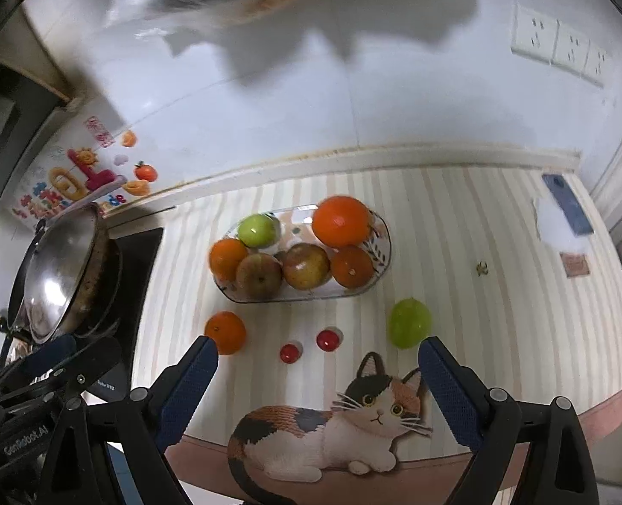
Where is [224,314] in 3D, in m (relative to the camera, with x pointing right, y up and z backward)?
(-0.122, -0.087, -0.352)

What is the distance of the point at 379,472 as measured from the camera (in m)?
0.236

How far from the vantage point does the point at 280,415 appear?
0.991 feet

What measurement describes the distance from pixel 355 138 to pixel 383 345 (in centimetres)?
34.1

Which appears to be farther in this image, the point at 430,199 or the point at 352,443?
the point at 430,199

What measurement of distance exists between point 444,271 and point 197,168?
1.615 ft

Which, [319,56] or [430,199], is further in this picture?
[430,199]

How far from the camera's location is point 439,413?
0.845 ft

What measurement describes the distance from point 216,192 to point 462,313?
51.4 cm

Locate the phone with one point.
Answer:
(568, 204)

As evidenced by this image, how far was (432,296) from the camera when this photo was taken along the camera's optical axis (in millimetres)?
337

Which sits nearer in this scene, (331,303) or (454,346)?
(454,346)

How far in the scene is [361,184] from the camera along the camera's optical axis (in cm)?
46.4

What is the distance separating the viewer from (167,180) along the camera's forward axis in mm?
511

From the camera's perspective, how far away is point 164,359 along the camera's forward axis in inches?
14.98

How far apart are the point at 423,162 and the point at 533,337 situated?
0.360 meters

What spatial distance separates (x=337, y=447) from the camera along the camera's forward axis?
26.6 cm

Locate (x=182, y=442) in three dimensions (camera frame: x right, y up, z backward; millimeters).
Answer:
(-208, -296, -300)
